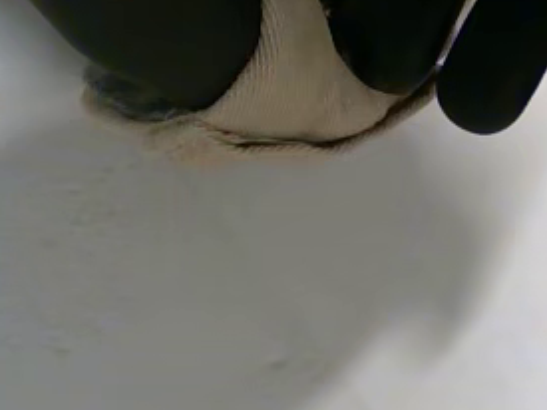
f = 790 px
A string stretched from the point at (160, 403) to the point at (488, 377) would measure 7.6 cm.
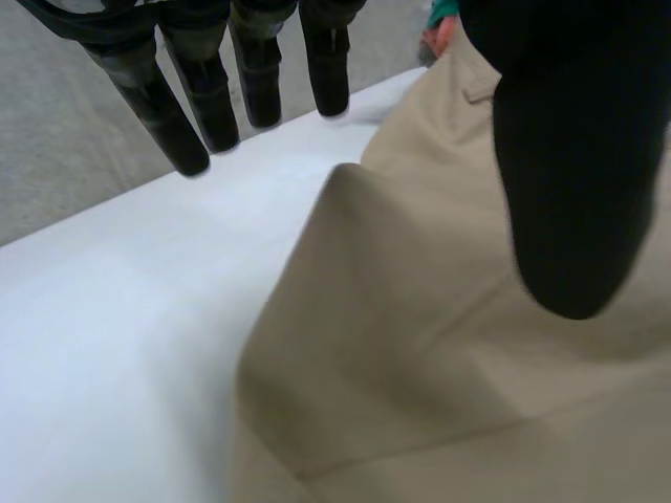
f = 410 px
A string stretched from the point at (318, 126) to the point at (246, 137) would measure 12.8 cm.
